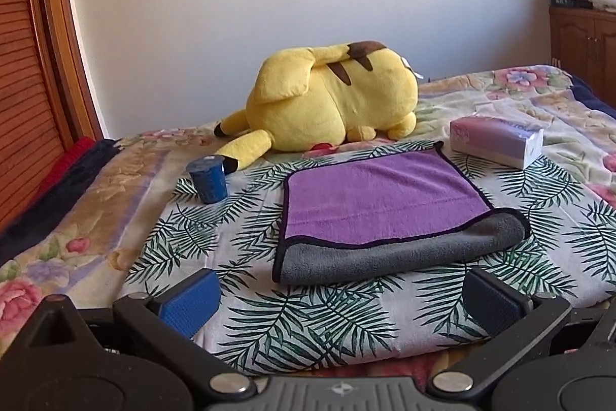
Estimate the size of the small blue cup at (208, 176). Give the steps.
True size ≈ 8.2 cm
Endpoints: (202, 157), (217, 202)
Size in the image = √((217 − 202)² + (202 − 157)²) = 47 px
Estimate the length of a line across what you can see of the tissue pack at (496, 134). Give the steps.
True size ≈ 7.5 cm
Endpoints: (490, 161), (501, 119)
Size in the image = √((501 − 490)² + (161 − 119)²) = 43 px
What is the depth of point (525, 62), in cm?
183.4
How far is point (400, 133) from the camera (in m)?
0.850
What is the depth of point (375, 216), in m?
0.513
